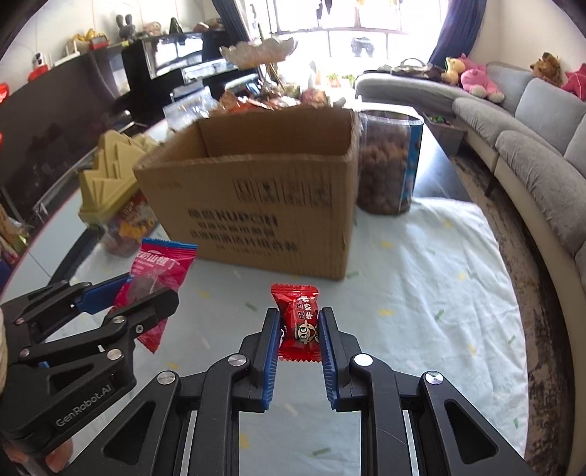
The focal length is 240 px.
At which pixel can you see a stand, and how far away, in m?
(258,51), 0.398 m

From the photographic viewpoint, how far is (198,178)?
0.196 meters

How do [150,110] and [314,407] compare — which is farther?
[150,110]

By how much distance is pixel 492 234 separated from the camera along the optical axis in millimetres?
278

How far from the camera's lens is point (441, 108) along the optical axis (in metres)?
1.282

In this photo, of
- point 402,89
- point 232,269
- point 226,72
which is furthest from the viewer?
point 226,72

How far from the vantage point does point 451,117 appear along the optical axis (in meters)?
1.283

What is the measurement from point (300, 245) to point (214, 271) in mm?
129

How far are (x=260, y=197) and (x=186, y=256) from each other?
0.079 meters

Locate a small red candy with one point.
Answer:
[298, 325]

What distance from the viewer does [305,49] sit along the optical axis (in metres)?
3.059

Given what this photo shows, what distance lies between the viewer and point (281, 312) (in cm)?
11.9

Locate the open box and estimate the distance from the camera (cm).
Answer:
[257,201], 20.0 cm

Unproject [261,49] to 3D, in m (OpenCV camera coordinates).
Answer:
(-0.071, -0.413, 0.394)

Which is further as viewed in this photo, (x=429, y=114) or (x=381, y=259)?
(x=429, y=114)

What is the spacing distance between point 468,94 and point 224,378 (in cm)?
216.1

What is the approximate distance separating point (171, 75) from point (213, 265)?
160.5 cm

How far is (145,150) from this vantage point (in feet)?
1.136

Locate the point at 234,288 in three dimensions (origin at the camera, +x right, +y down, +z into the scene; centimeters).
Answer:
(-6.9, 5.9, 27.1)

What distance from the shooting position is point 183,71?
1.181 meters
